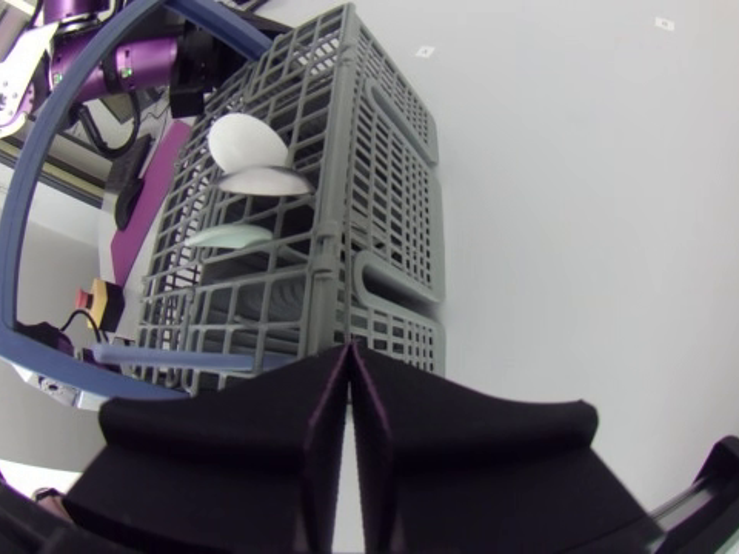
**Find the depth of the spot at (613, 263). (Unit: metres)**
0.158 metres

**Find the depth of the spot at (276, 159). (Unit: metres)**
0.134 metres

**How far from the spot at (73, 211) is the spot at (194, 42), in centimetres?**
279.0 centimetres

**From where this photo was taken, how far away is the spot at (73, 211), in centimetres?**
192.9 centimetres

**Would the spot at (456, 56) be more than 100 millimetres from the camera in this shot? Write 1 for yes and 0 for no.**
1

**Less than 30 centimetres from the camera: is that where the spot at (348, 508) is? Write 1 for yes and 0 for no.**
1

